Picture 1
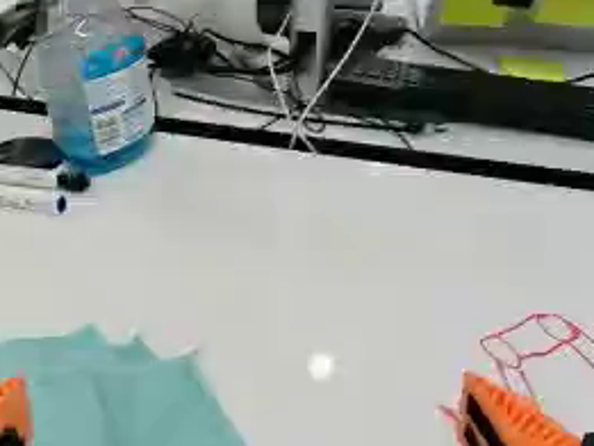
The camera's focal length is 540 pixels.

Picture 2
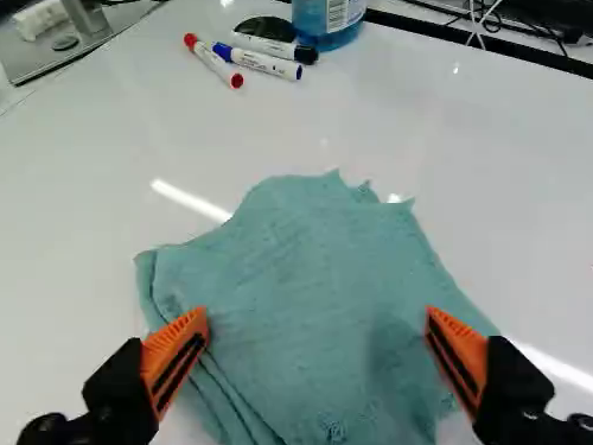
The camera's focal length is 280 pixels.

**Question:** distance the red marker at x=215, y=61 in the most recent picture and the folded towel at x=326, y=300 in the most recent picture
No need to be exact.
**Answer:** approximately 341 millimeters

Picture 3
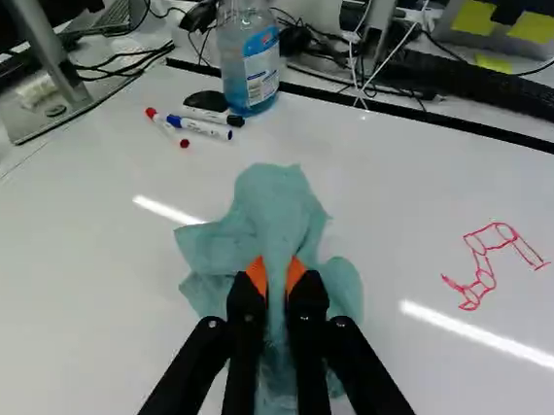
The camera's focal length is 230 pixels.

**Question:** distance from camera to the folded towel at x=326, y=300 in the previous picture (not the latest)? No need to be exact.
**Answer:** approximately 159 millimeters

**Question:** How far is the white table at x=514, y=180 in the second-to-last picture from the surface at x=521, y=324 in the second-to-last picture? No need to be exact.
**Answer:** approximately 144 millimeters

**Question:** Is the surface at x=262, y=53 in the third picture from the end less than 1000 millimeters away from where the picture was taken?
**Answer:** yes

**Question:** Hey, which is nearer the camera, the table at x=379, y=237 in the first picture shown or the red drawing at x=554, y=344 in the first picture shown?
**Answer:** the red drawing

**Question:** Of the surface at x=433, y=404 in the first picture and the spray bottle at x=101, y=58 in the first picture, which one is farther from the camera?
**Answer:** the spray bottle at x=101, y=58 in the first picture

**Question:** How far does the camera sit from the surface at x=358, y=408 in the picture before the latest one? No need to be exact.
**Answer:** approximately 126 millimeters

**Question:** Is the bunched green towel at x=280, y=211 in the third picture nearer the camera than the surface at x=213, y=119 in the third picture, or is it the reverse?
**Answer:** the bunched green towel at x=280, y=211 in the third picture

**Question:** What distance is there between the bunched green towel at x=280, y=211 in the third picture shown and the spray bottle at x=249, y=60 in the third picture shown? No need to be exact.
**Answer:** approximately 292 millimeters

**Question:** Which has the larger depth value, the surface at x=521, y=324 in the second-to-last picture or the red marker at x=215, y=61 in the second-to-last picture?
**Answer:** the red marker at x=215, y=61 in the second-to-last picture

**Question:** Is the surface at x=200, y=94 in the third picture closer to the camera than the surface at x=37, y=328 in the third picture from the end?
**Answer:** no

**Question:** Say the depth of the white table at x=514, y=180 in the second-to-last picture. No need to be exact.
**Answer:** approximately 265 millimeters

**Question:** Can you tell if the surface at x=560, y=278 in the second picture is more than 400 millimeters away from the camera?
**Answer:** no

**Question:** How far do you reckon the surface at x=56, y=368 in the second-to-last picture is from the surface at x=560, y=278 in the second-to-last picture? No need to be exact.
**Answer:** approximately 371 millimeters

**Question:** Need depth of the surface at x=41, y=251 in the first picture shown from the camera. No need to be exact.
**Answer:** approximately 428 millimeters

